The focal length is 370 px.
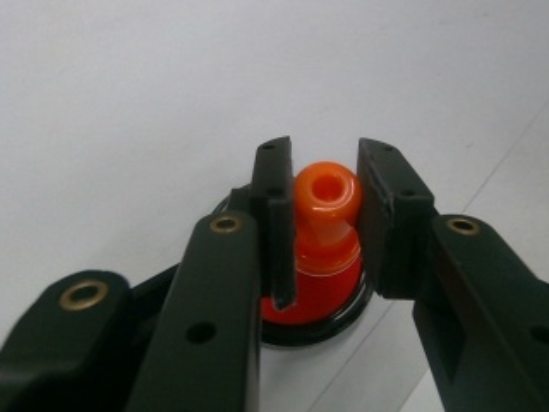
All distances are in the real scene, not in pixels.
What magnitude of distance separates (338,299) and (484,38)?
0.733ft

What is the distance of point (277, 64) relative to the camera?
21.1cm

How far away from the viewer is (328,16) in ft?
0.788

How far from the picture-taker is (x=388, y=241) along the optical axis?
0.079 meters

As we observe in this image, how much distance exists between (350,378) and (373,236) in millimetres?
68

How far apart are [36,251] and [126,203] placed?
0.118 feet

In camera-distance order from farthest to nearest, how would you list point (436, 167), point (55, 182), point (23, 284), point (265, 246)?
1. point (436, 167)
2. point (55, 182)
3. point (23, 284)
4. point (265, 246)

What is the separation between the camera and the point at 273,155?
95 millimetres

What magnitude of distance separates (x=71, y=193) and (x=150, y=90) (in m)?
0.067

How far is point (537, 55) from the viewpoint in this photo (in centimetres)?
23.7

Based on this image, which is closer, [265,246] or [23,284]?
[265,246]

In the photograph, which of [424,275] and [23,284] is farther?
[23,284]

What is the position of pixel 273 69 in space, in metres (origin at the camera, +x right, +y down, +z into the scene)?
(0.000, -0.077, 0.209)

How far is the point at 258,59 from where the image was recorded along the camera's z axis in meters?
0.212

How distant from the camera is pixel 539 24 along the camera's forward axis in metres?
0.257

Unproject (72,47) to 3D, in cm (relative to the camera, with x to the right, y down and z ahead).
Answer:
(-10.8, -8.5, 20.5)

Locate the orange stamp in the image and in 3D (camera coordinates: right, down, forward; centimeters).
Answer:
[326, 225], at (1.4, 0.5, 9.7)

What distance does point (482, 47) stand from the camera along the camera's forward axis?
237 mm
